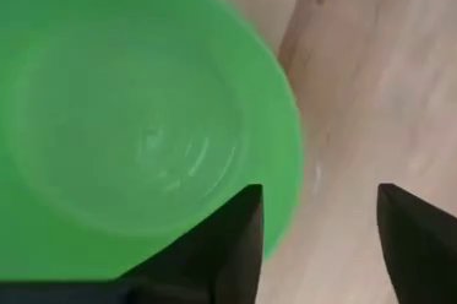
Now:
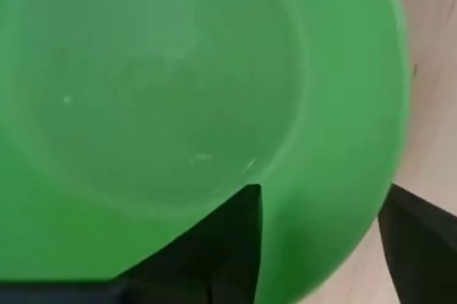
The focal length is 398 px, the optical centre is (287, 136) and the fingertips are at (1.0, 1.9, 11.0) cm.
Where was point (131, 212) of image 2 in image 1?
[104, 232]
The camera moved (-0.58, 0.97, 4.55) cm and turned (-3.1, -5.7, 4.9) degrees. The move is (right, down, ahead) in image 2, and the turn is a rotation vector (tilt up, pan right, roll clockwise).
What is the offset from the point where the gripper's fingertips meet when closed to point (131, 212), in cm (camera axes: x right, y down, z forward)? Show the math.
Match in image 1: (104, 232)
Lens distortion: small
With the camera's turn undone = (104, 232) rotated by (3.1, 5.7, -4.9) degrees = (159, 219)
Parallax in x = 159 - 131 = 28 px
Pixels from centre = 159 - 287 = -128 px
Depth = (focal length * move right - pixels from centre * move ahead) / parallax = (398 * (-0.58) - (-128) * 4.55) / 28 = (-230.84 - (-582.4)) / 28 = 351.56 / 28 = 12.6 cm
Right of the camera = (x - centre x) * depth / focal length = (131 - 287) * 12.6 / 398 = -4.9 cm
Down from the camera = (y - centre y) * depth / focal length = (212 - 136) * 12.6 / 398 = 2.4 cm
From the fingertips = (right, down, depth) - fingertips = (-4.9, 2.4, 12.6) - (1.0, 1.9, 11.0) = (-5.9, 0.5, 1.6) cm
Is that point where the fingertips would close? no
